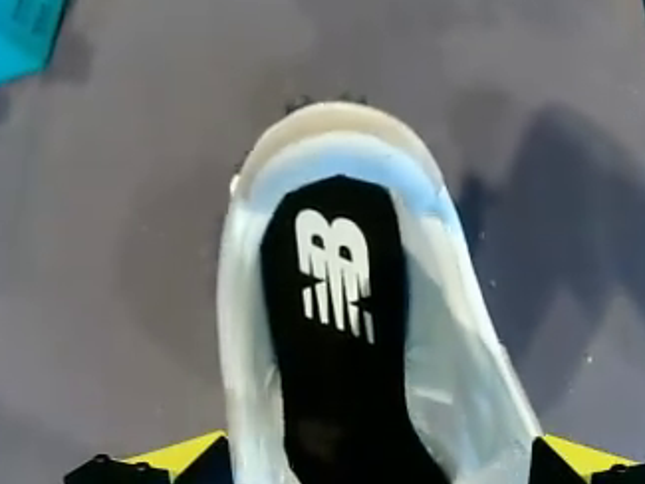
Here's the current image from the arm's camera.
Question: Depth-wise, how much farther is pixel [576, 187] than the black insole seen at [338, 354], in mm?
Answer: Roughly 39 mm

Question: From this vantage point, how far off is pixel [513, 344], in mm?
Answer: Roughly 218 mm

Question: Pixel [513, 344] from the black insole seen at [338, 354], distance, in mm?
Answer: Roughly 111 mm

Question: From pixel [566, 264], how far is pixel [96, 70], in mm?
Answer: Roughly 303 mm

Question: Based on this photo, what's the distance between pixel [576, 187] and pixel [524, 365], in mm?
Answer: Roughly 114 mm

